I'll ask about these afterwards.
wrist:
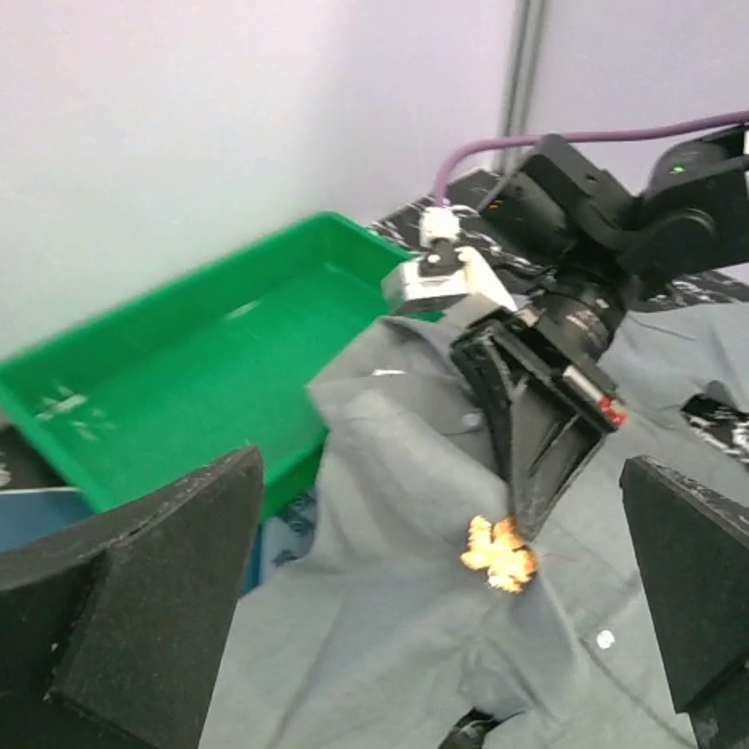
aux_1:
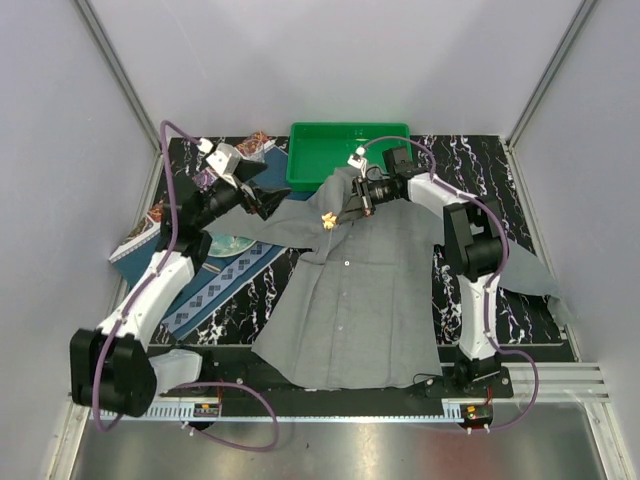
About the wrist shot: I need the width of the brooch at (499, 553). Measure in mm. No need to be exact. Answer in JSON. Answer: {"answer_mm": 30}
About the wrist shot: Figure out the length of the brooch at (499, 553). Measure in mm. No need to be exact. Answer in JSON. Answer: {"answer_mm": 45}
